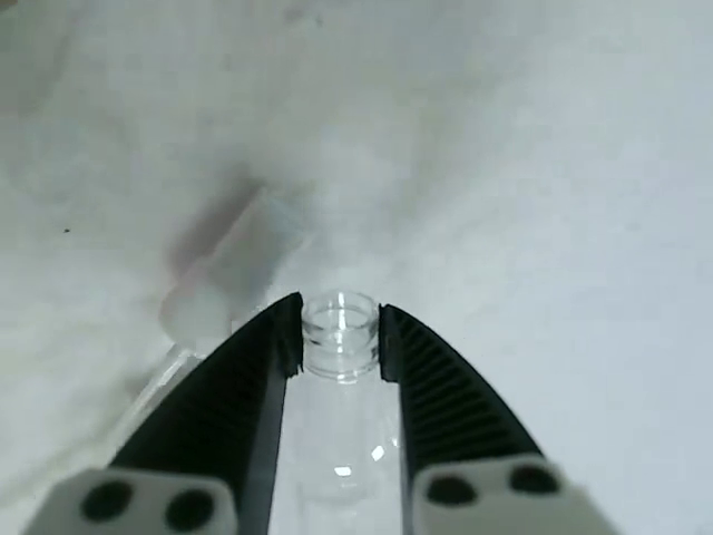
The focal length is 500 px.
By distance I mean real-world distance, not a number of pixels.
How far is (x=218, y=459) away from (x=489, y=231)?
10.1 centimetres

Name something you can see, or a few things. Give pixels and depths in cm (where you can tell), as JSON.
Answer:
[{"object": "clear bottle", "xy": [338, 336]}, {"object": "blurred pale bottle", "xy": [224, 285], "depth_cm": 12.9}]

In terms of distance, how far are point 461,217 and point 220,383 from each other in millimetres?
83

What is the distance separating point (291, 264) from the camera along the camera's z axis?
0.469 ft

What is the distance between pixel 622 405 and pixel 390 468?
3.61 inches

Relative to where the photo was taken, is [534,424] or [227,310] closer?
[227,310]

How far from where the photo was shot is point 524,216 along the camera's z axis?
0.499ft

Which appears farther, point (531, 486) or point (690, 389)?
point (690, 389)

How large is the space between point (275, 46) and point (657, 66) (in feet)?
0.35

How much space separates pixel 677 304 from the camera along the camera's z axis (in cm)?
17.9

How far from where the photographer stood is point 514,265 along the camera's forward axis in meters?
0.16

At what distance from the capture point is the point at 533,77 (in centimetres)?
13.6

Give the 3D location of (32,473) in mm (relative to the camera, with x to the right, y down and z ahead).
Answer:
(-98, 65, 156)

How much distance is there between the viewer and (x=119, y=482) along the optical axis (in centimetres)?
7.7

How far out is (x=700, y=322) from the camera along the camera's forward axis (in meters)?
0.18

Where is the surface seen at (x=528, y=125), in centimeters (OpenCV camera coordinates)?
(4.9, -3.7, 14.1)

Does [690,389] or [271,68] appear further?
[690,389]

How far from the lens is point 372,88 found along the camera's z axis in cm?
12.8
